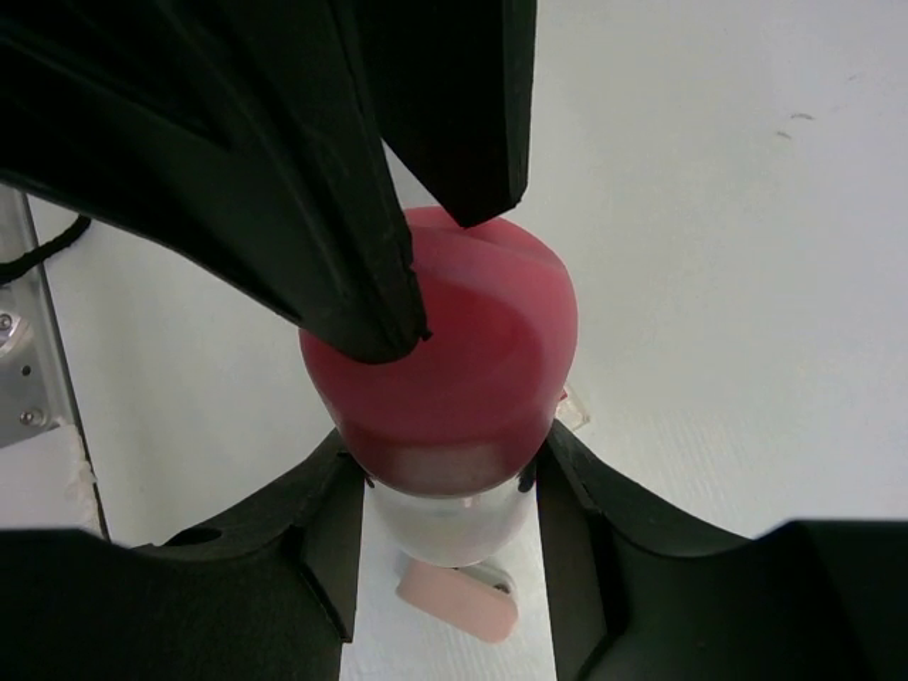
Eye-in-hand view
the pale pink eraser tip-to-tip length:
6 centimetres.
